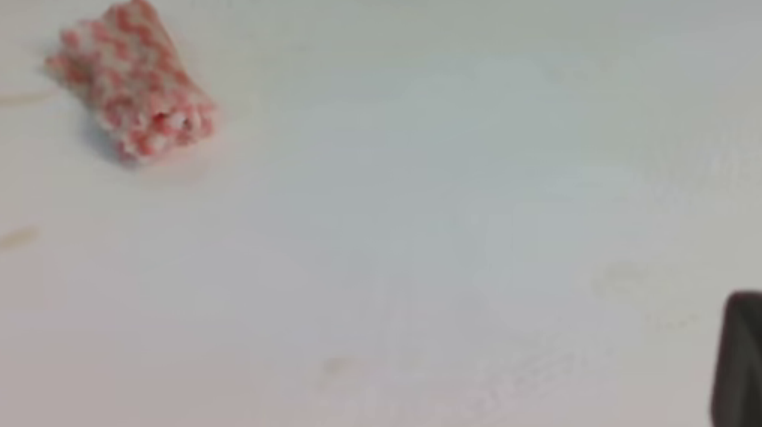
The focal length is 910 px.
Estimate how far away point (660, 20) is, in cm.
52.0
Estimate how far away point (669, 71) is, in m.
0.480
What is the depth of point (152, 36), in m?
0.442
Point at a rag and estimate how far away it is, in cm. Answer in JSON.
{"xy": [131, 99], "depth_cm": 40.8}
